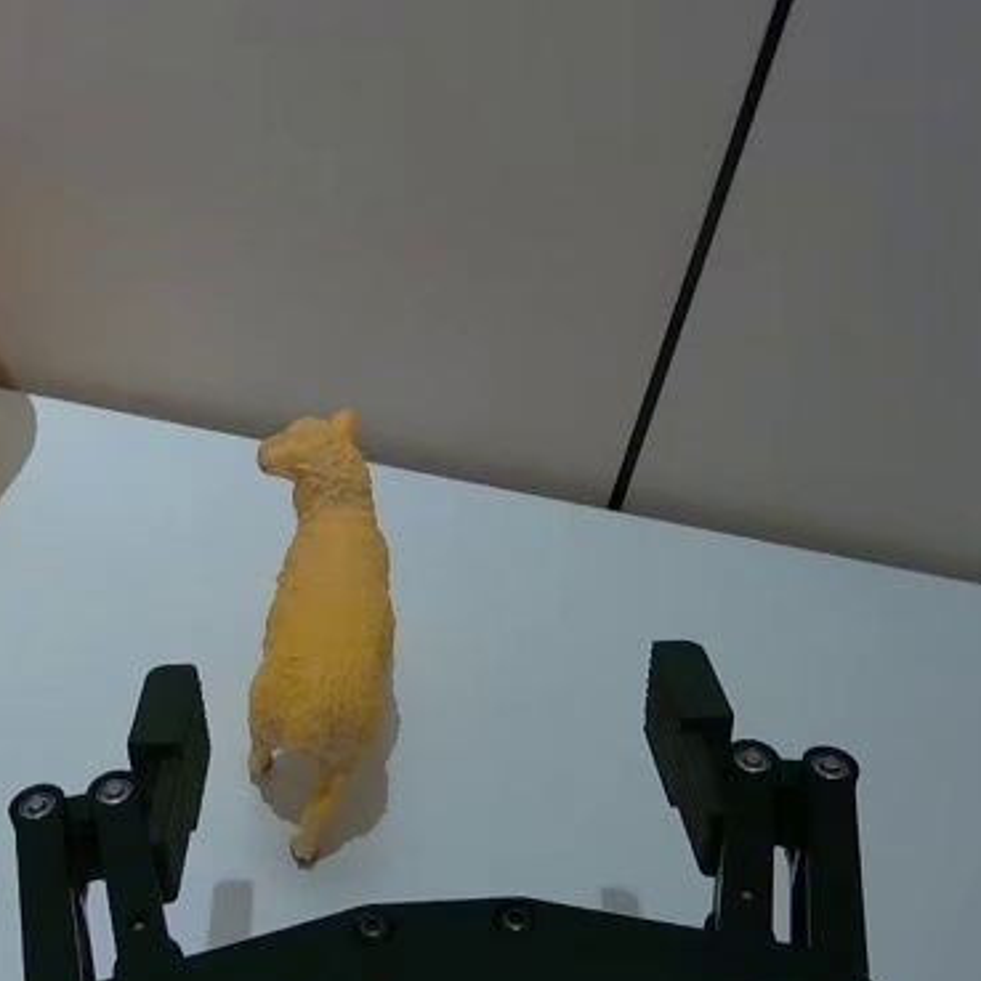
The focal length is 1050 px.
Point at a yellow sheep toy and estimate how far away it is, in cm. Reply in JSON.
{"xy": [325, 623], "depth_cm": 21.8}
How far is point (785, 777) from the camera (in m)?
0.15
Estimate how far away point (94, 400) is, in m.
0.36
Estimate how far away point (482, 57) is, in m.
0.29
